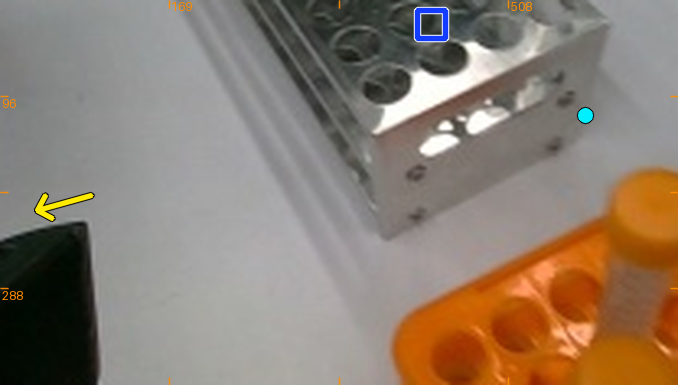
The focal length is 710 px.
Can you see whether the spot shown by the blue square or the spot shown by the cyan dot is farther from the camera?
The spot shown by the cyan dot
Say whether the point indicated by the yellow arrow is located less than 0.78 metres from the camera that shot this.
Yes
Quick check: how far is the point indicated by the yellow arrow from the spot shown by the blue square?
0.201 metres
